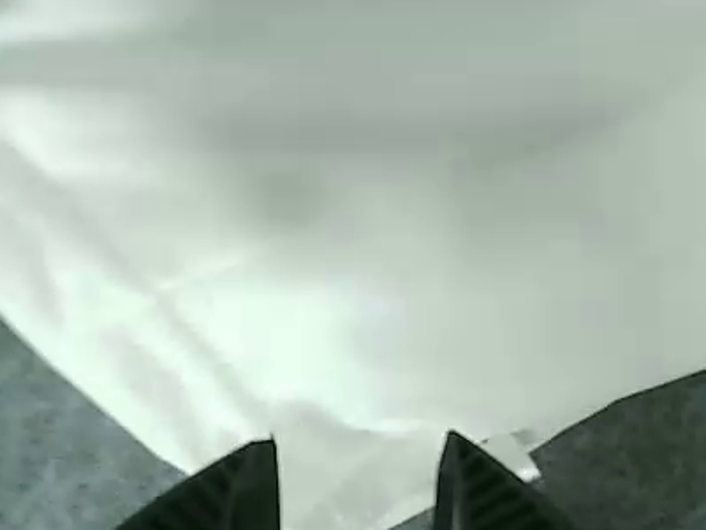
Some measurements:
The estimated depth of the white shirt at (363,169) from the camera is 16 centimetres.
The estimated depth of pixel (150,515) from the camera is 11 centimetres.
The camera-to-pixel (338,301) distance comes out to 16 centimetres.
